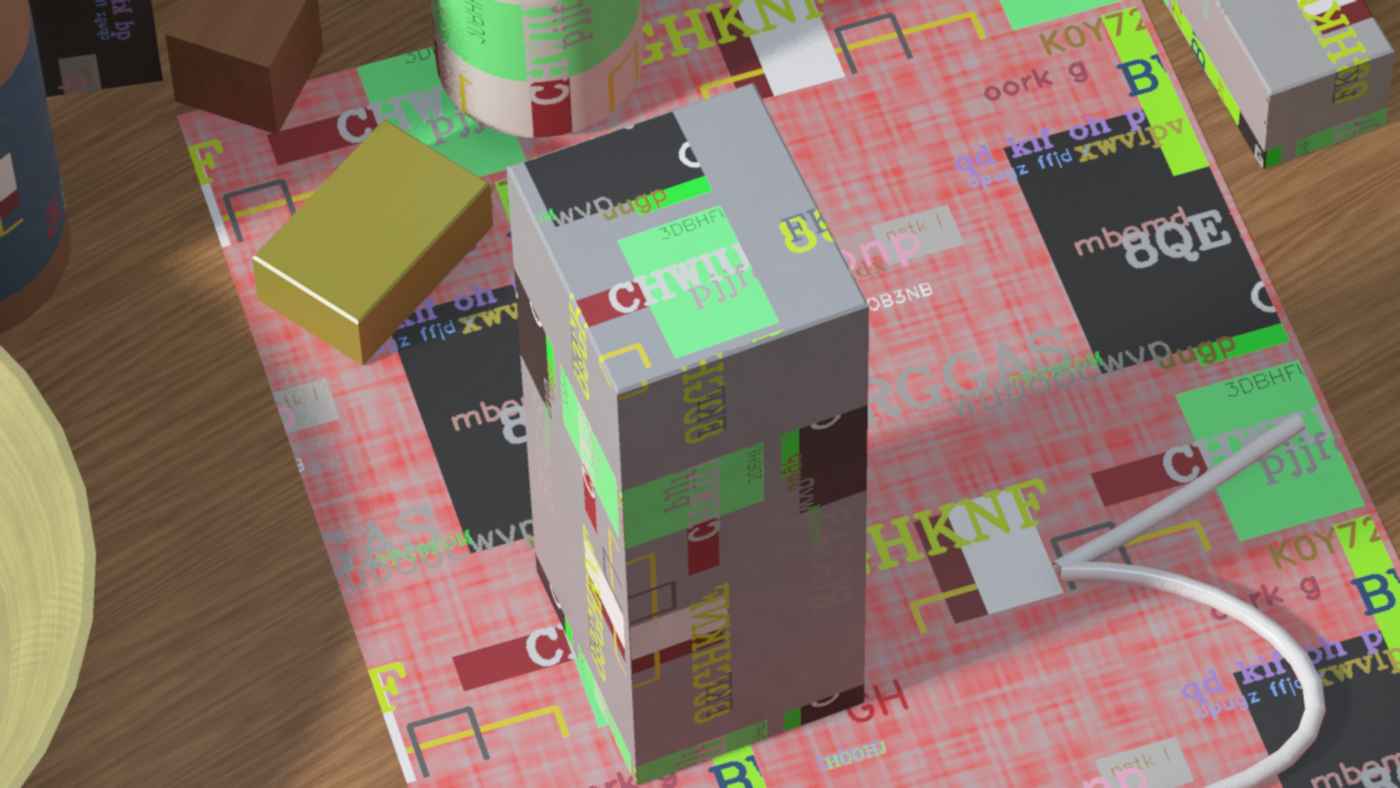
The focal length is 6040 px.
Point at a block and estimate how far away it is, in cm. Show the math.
Position in the image: (373, 242)
Edges: (296, 323), (449, 159)
Size in the image = √((449 − 296)² + (323 − 159)²) = 224 px
Physical size ≈ 6.4 cm
Distance from the camera = focal length × physical size / size in the image = 6040 × 6.4 / 224 = 172.6 cm
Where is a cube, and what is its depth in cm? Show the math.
Position in the image: (244, 57)
Edges: (170, 67), (313, 67)
Size in the image = 313 − 170 = 143 px
Physical size ≈ 4.2 cm
Distance from the camera = focal length × physical size / size in the image = 6040 × 4.2 / 143 = 177.4 cm
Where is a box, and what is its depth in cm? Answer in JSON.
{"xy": [694, 429], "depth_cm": 149.0}
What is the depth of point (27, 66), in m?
1.637
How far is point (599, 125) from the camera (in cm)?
174.4
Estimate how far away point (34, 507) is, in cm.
164.3
